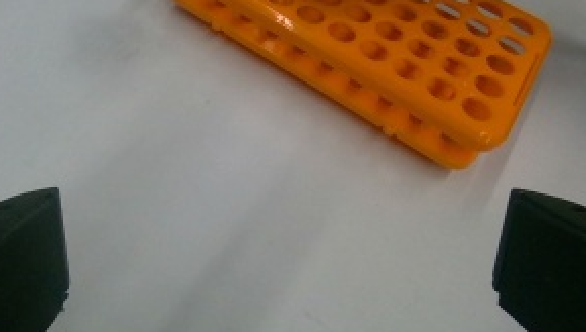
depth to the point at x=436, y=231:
28 cm.
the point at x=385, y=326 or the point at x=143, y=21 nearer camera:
The point at x=385, y=326.
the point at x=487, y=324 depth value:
25 cm.
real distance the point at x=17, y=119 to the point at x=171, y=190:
11 cm.
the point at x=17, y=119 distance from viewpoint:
25 cm.
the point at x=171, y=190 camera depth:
25 cm.
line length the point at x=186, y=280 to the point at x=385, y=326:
11 cm.
